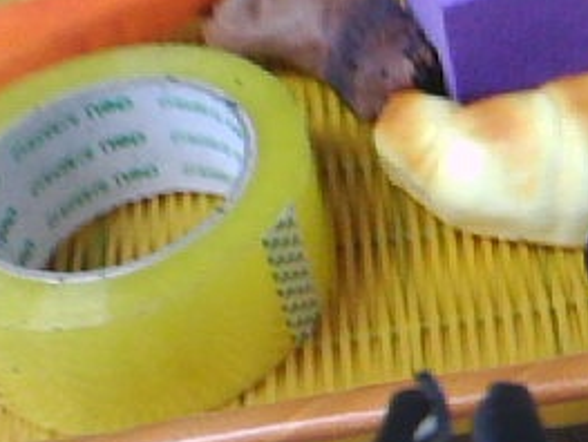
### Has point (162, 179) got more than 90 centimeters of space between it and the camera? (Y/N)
N

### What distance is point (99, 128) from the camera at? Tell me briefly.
The distance between the lens and point (99, 128) is 35.3 centimeters.

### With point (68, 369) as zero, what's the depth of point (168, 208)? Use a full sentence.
The depth offset of point (168, 208) relative to point (68, 369) is 8.9 centimeters.

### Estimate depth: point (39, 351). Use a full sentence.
Seen from the camera, point (39, 351) lies at a depth of 28.3 centimeters.

